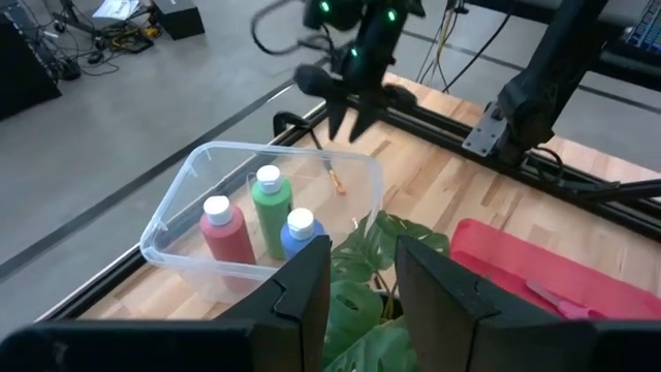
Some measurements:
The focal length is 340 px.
Question: Is the closest approach of the TCP's axis to the green bottle at pixel (x=272, y=187) within 2 inches? Format: JSON
Answer: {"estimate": false}

Question: What is the current distance between the fingertips and the blue bottle at pixel (x=302, y=228)? Use inches. Format: JSON
Answer: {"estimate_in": 10}

Question: how far do the fingers have to go forward to get to the green bottle at pixel (x=272, y=187)
Use inches. Format: JSON
Answer: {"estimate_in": 11}

